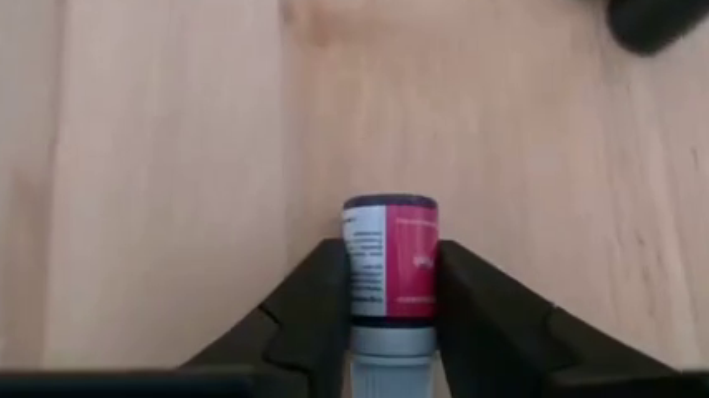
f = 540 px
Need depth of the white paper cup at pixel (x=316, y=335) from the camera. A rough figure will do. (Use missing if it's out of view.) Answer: missing
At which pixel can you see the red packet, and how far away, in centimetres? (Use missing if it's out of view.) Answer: missing
Point to a small pink-labelled dropper bottle. (Use missing if it's out of view.) Answer: (x=391, y=262)
Tell me the distance from the viewpoint to the surface at (x=386, y=133). A rough figure will do. Answer: roughly 11 cm
